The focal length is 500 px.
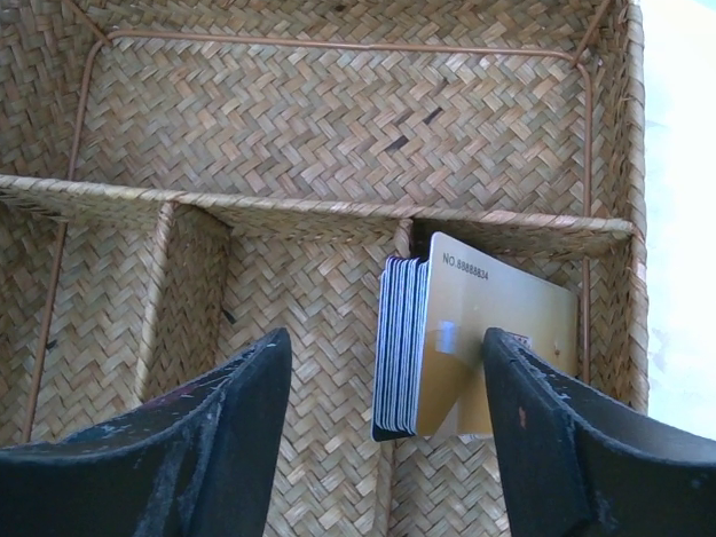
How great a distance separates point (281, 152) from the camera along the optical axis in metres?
0.244

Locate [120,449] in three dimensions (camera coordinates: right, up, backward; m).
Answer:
(-0.029, -0.022, -0.063)

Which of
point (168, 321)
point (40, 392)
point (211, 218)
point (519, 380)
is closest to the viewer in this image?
point (519, 380)

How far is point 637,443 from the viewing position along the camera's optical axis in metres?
0.065

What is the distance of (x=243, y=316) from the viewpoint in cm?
23.2

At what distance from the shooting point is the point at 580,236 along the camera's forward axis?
6.92 inches

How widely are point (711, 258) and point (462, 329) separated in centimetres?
14.1

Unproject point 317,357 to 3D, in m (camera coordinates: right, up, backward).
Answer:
(-0.018, -0.040, -0.226)

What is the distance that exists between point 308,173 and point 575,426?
0.621 feet

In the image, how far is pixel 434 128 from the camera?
236 mm

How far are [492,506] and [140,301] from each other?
184mm

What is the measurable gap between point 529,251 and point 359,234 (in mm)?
75

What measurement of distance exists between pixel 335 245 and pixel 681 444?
18.1 cm

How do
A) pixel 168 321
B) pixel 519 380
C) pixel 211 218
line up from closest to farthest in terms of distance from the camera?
1. pixel 519 380
2. pixel 168 321
3. pixel 211 218

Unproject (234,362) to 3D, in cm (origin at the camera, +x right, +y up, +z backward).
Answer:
(-2.8, -2.1, -11.5)

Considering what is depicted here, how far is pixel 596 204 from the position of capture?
0.711 ft

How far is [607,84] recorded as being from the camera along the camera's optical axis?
0.207m

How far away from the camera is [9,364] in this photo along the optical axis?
0.229m

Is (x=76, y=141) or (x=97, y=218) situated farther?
(x=76, y=141)

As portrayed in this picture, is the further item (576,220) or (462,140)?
(462,140)

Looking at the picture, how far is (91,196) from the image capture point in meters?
0.191

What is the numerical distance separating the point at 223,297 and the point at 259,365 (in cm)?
13.0
